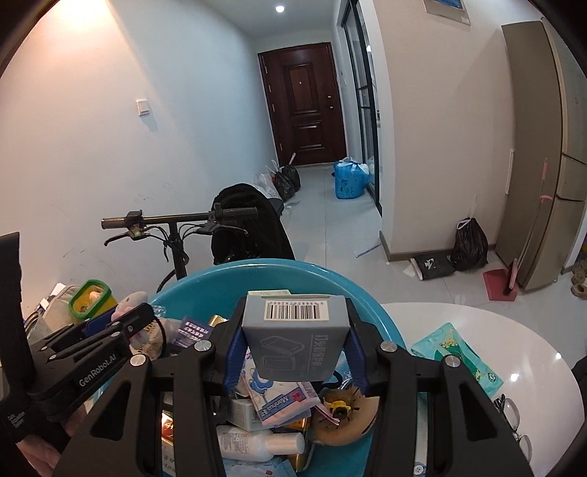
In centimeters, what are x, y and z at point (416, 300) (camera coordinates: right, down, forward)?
(71.9, 32.1, 114.0)

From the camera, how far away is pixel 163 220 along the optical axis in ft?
1.821

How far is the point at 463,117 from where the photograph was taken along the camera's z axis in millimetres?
846

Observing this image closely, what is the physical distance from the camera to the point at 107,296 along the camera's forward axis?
316 mm

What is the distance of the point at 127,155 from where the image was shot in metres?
0.784

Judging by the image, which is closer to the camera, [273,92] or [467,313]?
[467,313]

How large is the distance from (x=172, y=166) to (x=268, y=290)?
1203 millimetres

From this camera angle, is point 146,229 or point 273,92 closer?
point 146,229

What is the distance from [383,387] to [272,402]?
118 mm

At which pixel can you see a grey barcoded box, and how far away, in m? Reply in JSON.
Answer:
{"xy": [295, 338], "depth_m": 0.092}

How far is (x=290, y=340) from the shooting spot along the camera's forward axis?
9.2cm

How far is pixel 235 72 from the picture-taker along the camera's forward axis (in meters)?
1.936

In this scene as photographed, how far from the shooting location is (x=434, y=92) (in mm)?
818

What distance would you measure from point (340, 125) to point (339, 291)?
12.176ft

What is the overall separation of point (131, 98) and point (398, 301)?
1.819 m

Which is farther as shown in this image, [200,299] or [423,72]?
[423,72]

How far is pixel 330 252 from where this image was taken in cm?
168.1

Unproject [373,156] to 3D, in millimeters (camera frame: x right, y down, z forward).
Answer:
(834, -909, 2102)
